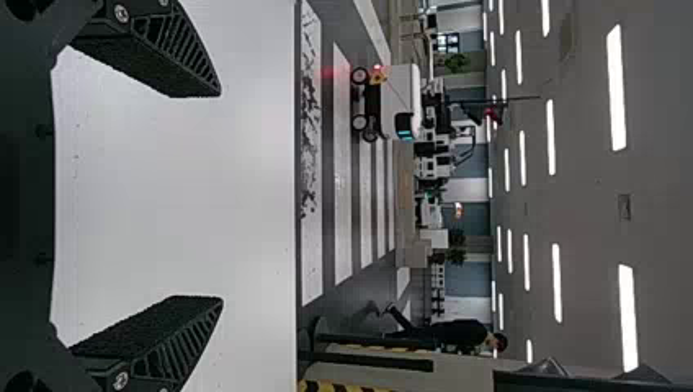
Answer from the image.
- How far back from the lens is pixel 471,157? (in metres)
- 10.786 metres
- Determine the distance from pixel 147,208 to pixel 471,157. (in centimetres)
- 1119.2 centimetres
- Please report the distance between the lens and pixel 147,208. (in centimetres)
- 32.8 centimetres
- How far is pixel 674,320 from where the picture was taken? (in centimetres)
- 276.5 centimetres
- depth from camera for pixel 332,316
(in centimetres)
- 309.6 centimetres
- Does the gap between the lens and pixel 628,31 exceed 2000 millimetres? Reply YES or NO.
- YES
